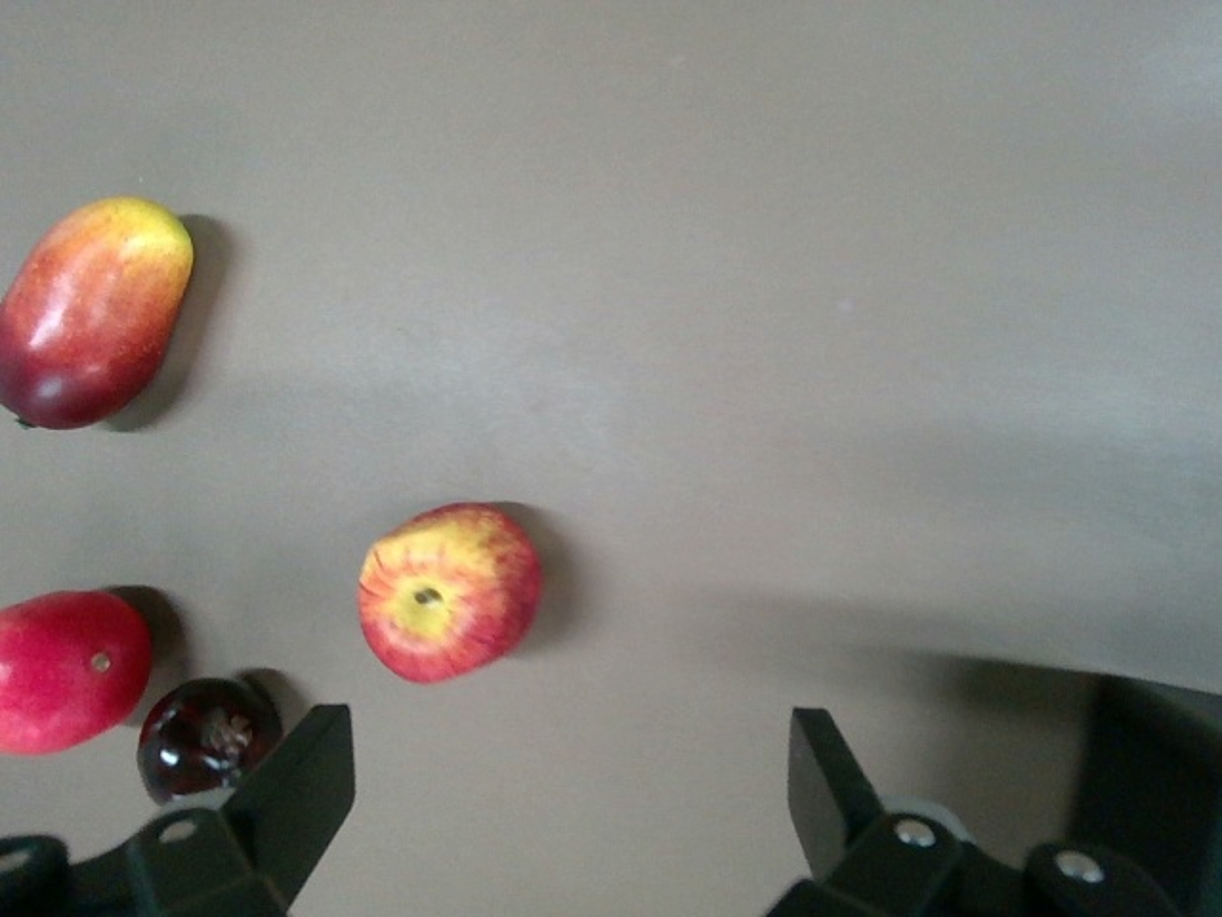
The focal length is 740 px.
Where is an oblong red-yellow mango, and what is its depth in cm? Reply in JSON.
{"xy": [90, 310], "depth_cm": 32.4}
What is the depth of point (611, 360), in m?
0.328
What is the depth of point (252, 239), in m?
0.360
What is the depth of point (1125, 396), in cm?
28.9
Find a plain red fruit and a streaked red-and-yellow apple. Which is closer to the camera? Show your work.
Plain red fruit: at (67, 669), depth: about 32.9 cm
Streaked red-and-yellow apple: at (449, 593), depth: about 28.6 cm
Compare the depths: 28.6 < 32.9
Closer: streaked red-and-yellow apple
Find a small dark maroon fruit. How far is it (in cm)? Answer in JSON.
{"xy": [207, 736], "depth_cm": 32.6}
